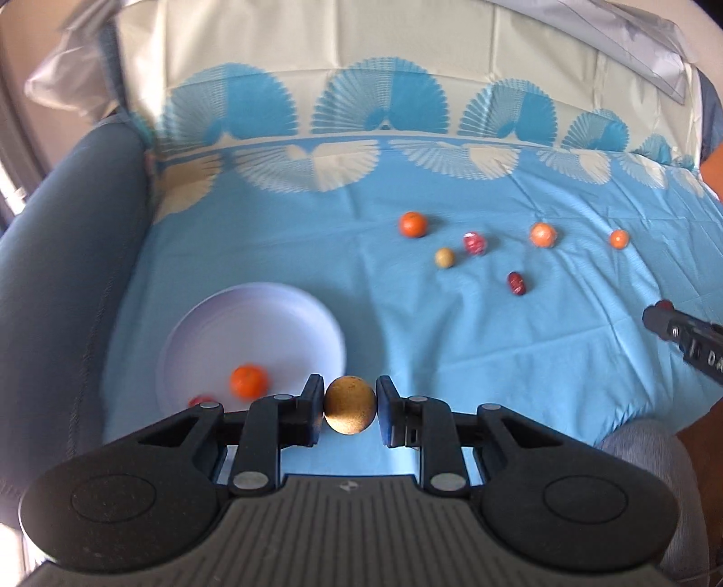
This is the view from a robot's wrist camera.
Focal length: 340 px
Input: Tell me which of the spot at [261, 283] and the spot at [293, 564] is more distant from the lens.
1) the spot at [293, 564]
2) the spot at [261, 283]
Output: 2)
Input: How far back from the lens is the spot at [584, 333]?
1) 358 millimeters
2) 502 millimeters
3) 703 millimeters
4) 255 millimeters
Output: 1)
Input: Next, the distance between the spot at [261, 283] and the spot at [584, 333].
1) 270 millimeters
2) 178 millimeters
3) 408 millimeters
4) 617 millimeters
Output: 3)
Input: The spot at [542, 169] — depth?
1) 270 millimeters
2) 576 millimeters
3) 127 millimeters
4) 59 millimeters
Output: 2)
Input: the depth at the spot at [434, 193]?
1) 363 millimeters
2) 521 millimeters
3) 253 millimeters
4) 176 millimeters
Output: 2)
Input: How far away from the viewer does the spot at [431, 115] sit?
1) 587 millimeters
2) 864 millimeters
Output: 1)
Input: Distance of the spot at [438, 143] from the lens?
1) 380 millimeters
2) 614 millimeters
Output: 2)
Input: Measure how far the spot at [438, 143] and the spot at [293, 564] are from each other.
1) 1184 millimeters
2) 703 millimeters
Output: 2)
